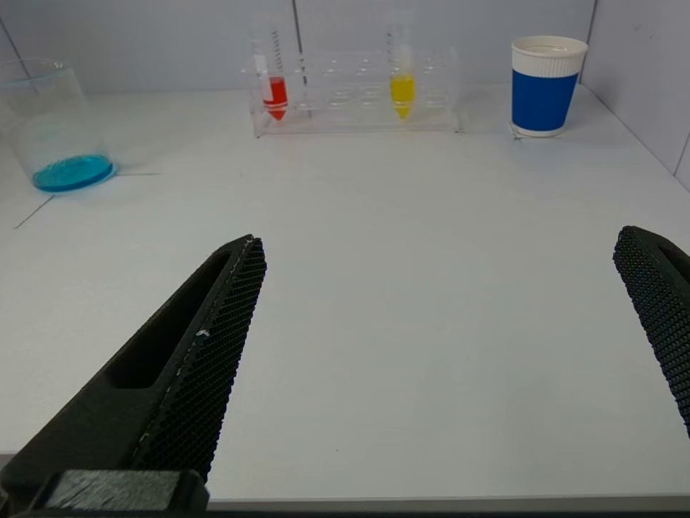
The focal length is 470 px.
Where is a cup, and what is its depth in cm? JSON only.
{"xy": [548, 56], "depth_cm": 46.0}
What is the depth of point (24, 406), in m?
0.258
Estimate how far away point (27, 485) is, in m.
0.062
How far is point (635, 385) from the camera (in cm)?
26.0
